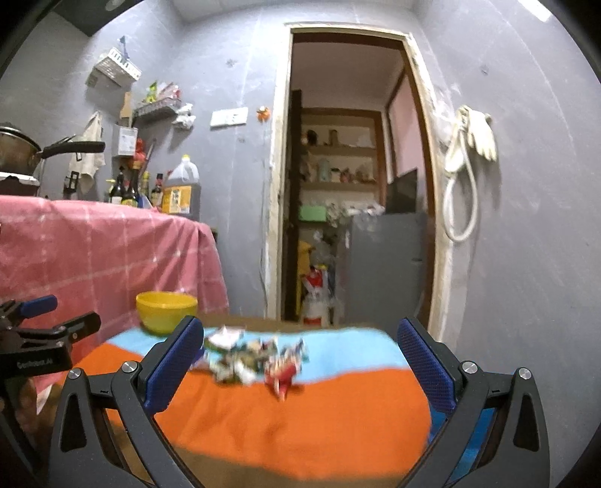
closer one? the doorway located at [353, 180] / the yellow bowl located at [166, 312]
yellow bowl
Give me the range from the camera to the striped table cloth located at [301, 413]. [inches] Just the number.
7.8
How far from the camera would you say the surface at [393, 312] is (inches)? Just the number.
47.5
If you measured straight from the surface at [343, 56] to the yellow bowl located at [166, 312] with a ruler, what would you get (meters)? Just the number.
2.083
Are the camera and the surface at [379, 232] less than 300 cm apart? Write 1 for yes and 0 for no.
1
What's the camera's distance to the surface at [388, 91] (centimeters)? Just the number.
170.5
